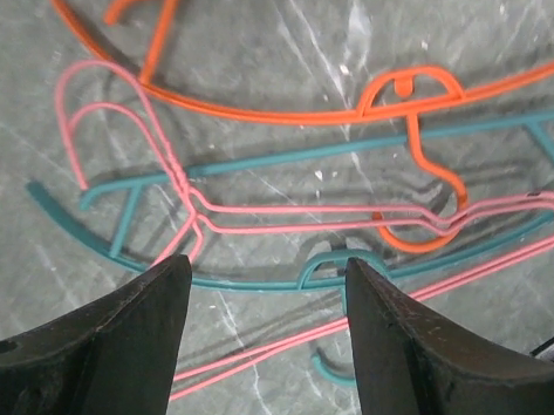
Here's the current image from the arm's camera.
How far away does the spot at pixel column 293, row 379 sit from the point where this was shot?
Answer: The camera is 358 millimetres from the spot at pixel column 293, row 379.
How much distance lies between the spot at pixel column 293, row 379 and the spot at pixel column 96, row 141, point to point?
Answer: It comes to 228 millimetres.
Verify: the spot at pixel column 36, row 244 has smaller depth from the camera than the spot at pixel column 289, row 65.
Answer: Nope.
